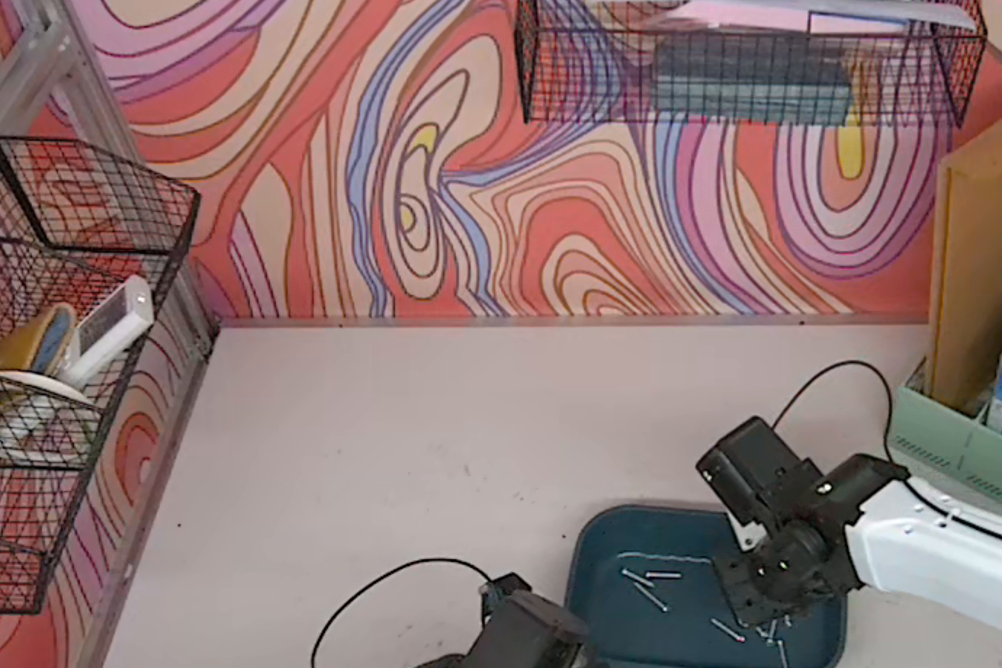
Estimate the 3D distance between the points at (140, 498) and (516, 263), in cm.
47.5
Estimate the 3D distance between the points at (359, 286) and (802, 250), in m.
0.511
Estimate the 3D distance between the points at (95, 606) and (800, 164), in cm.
84.0
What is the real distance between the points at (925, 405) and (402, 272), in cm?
59.9
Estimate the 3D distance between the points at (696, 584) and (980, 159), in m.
0.456
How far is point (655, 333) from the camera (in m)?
1.262
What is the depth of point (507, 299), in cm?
124.7
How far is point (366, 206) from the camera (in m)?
1.151
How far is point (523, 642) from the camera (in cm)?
64.6
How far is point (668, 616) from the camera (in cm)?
98.4
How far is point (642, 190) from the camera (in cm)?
114.4
